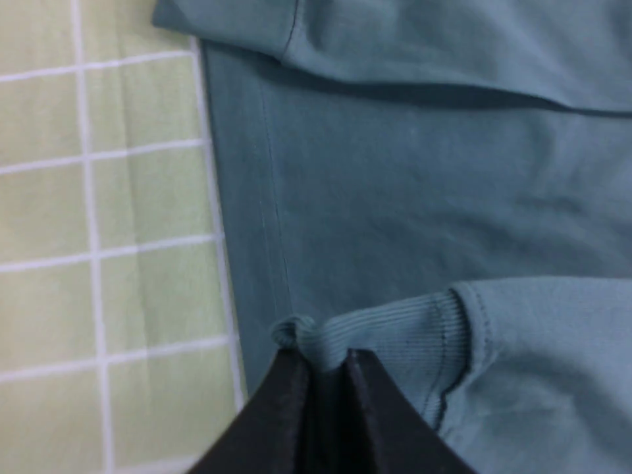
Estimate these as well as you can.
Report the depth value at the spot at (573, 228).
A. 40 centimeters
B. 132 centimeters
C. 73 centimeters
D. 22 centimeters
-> D
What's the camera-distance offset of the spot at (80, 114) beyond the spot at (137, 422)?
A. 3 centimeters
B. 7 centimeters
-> A
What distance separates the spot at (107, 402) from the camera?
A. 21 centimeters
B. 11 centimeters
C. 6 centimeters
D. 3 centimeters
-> A
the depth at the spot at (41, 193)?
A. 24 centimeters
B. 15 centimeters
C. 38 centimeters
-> A
